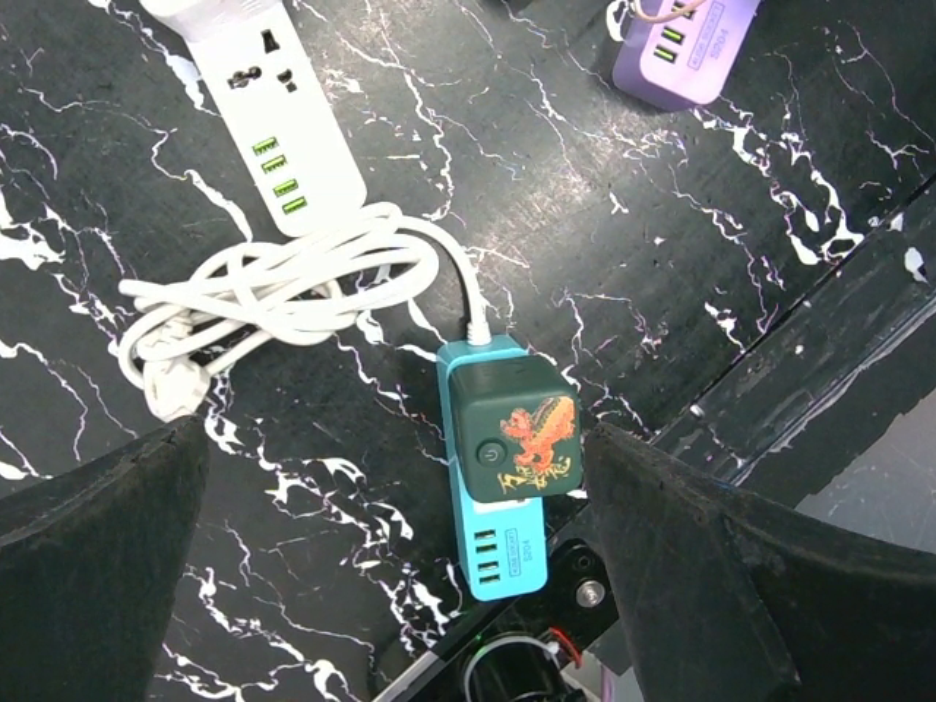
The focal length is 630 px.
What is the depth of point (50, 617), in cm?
8.4
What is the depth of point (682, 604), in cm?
9.8
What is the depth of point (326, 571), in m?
0.41
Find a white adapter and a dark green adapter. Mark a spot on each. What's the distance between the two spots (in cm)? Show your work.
White adapter: pixel (240, 37), depth ≈ 29.1 cm
Dark green adapter: pixel (512, 395), depth ≈ 29.4 cm
Offset across the image ≈ 20.9 cm
Depth offset = 29.4 - 29.1 = 0.3 cm
Straight-line distance = √(offset across the image² + depth offset²) = √(20.9² + 0.3²) = 20.9 cm
